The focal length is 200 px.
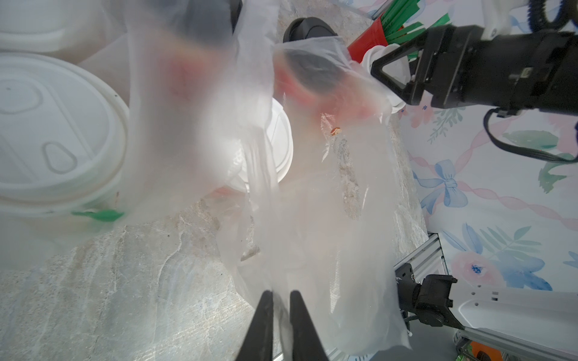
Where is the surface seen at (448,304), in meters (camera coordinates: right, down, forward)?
(0.308, 0.213, 0.379)

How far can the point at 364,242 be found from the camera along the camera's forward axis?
495 millimetres

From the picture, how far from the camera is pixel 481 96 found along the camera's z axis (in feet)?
0.646

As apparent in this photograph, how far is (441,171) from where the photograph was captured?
0.645m

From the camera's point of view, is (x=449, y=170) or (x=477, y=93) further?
(x=449, y=170)

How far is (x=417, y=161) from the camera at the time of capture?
0.699 meters

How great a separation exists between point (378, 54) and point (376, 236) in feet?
1.307

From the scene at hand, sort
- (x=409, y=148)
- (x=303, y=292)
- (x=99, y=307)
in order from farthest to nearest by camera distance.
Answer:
(x=409, y=148), (x=303, y=292), (x=99, y=307)

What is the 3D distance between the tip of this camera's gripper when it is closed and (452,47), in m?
0.250

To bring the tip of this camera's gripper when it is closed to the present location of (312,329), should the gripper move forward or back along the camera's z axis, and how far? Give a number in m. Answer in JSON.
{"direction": "back", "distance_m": 0.026}

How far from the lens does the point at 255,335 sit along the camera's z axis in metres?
0.067

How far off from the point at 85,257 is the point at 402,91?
42.0 centimetres

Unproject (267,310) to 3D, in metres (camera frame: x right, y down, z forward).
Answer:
(-0.006, 0.046, 0.079)

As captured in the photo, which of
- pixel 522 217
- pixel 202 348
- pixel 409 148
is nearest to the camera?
pixel 202 348

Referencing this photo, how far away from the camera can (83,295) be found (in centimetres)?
23.4

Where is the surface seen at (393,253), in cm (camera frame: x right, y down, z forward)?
(29.0, 17.5, 54.0)

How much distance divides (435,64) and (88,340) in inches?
18.51

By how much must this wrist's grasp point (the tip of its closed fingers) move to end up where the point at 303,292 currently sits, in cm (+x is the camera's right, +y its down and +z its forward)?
(3.6, 14.0, 28.3)

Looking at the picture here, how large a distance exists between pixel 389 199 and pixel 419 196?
237 millimetres

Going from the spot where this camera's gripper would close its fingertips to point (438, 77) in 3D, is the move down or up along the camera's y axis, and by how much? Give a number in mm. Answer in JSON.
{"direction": "up", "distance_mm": 150}

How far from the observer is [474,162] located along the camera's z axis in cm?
57.6

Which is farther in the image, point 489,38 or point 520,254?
point 520,254

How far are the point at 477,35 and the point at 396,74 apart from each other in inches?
2.94

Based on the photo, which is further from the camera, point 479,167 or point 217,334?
point 479,167

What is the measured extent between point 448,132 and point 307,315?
755 millimetres

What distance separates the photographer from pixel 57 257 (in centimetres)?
22.8

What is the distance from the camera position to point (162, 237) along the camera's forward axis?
0.282 metres
